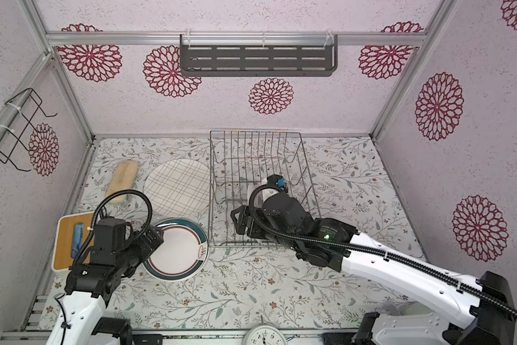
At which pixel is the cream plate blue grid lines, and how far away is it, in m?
(176, 187), 1.073 m
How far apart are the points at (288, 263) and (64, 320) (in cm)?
62.0
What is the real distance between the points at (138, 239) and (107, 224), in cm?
11.3
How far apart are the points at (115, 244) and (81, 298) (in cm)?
12.3
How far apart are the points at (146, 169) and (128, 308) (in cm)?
48.2
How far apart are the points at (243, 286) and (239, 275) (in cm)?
3.4
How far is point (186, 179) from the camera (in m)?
1.097
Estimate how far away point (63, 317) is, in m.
0.496
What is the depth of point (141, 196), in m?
0.671
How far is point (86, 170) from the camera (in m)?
1.151
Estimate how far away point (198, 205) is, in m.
1.029
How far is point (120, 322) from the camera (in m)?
0.677
